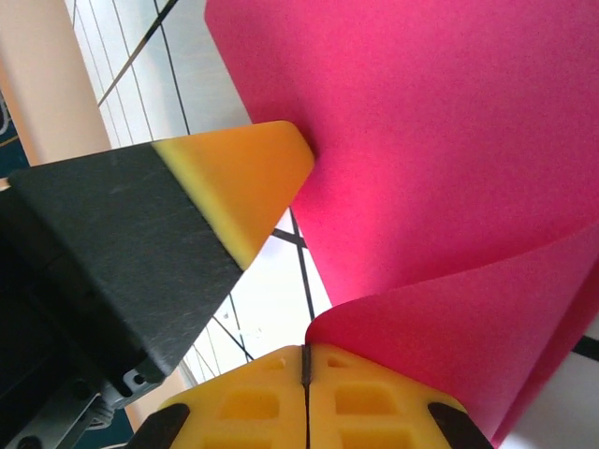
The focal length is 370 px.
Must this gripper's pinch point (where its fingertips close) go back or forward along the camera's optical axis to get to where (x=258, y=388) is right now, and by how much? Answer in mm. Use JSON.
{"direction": "back", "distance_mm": 23}

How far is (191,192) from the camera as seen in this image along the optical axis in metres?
0.083

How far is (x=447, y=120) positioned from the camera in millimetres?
67

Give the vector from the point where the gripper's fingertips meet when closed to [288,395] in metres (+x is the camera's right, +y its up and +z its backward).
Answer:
(-0.004, 0.004, 0.026)

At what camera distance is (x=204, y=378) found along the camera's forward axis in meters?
0.467

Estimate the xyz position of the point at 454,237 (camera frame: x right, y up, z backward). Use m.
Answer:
(0.031, -0.002, -0.074)

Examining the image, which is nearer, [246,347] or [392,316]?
[392,316]

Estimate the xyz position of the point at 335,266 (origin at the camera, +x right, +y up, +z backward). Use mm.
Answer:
(11, -12, -116)

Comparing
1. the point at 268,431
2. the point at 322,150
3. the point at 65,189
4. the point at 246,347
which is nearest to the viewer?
the point at 268,431

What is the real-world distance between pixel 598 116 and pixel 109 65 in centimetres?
39.5

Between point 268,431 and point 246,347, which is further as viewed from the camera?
point 246,347

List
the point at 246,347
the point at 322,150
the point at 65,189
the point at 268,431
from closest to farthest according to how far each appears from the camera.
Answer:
the point at 268,431
the point at 65,189
the point at 322,150
the point at 246,347

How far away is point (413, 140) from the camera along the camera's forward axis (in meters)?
0.075

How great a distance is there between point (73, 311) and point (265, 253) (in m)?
0.084

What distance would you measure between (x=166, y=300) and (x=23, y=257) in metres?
0.036

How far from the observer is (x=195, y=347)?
1.452 feet

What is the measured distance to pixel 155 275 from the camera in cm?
8.5

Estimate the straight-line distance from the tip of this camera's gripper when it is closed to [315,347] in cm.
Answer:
1.0

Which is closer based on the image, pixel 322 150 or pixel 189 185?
pixel 189 185

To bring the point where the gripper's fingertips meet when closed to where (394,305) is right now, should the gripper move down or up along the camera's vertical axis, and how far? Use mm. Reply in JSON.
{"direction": "up", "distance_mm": 19}

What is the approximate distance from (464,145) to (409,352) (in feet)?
0.132

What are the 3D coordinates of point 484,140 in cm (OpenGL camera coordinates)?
(3.2, 1.5, -6.3)

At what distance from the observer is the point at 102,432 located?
0.654 meters

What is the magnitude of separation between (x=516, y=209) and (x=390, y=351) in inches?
1.40

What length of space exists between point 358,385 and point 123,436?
2.553 feet

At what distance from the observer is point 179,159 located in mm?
81

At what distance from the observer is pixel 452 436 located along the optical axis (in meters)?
0.055
